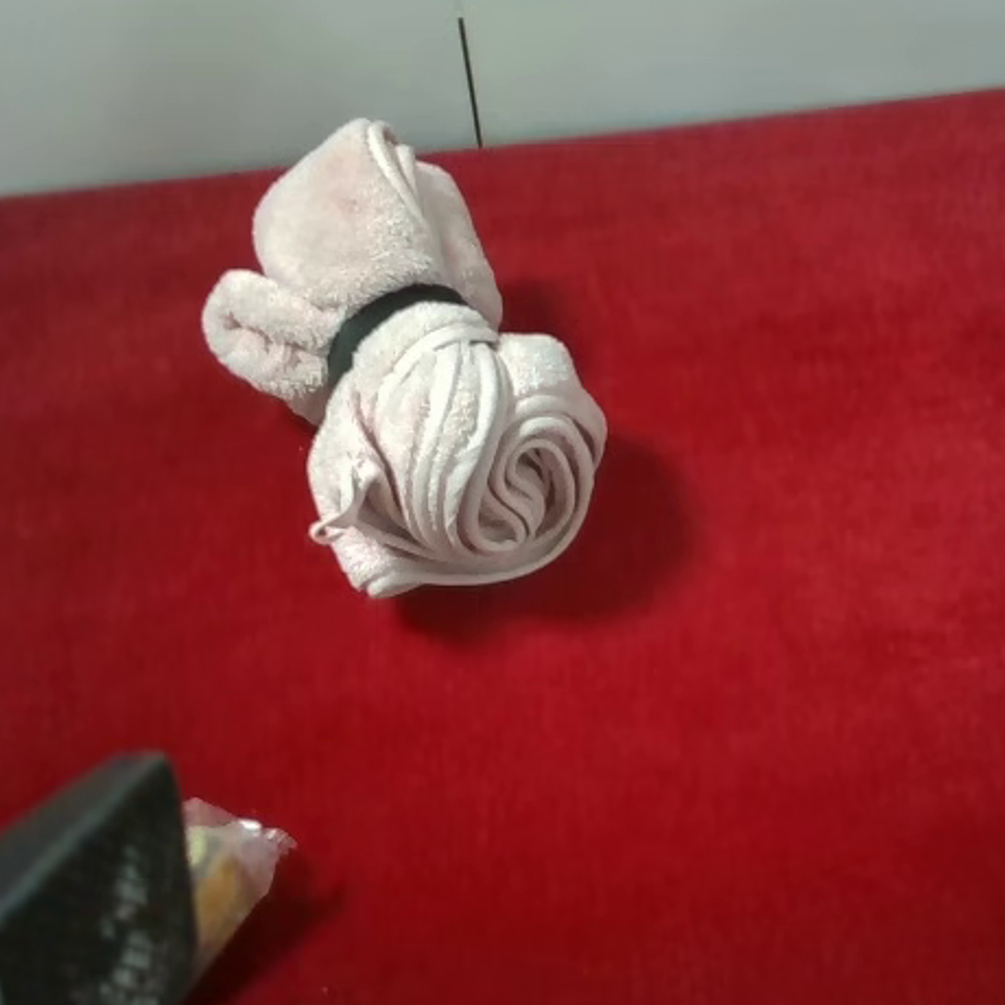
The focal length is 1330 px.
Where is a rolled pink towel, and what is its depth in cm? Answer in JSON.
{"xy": [424, 396], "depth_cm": 42.9}
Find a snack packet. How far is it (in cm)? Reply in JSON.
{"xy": [226, 879], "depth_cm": 38.2}
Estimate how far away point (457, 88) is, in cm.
65.2
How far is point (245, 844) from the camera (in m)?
0.387
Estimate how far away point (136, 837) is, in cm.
10.0
